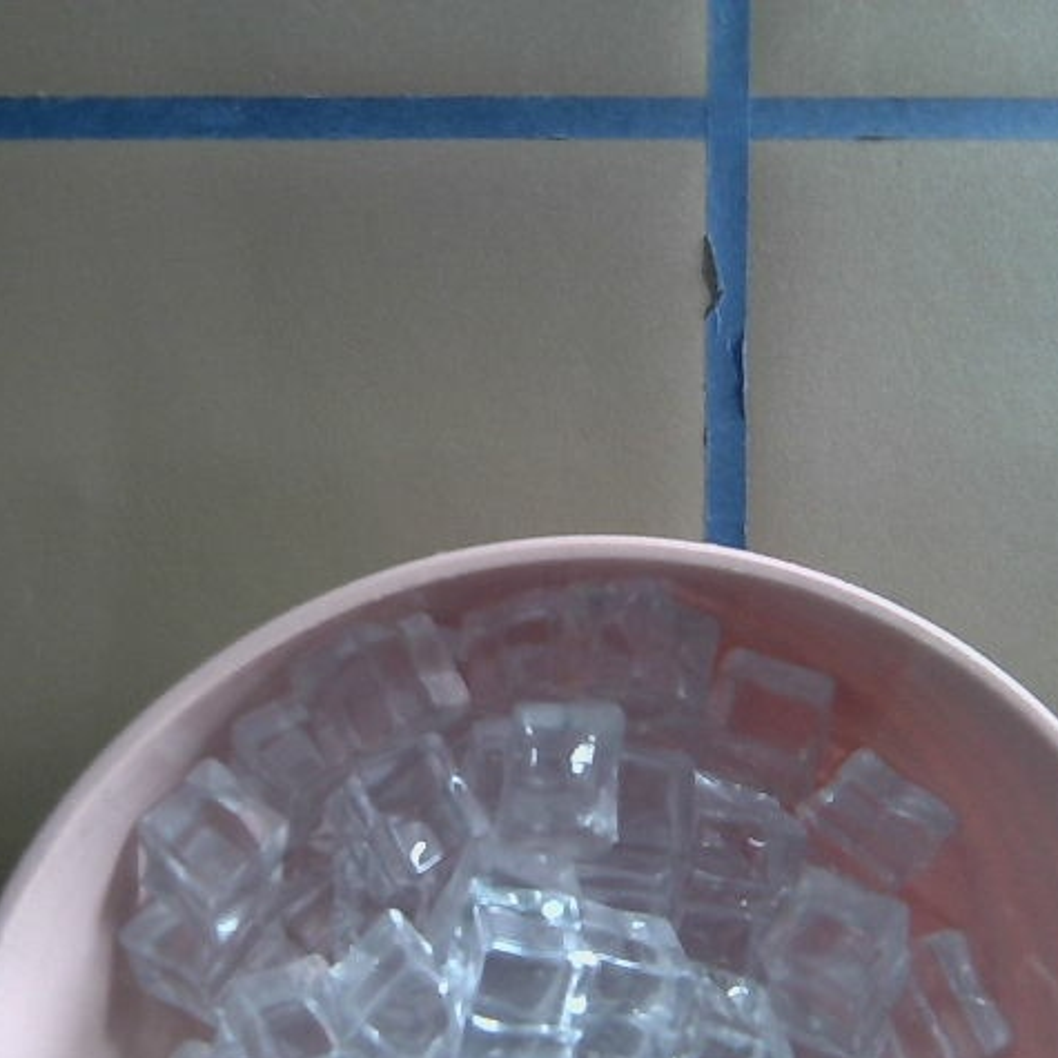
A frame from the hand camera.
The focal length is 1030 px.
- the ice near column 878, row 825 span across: 2.4 cm
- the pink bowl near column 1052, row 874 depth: 18.3 cm
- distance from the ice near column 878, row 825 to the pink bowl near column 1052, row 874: 3.1 cm
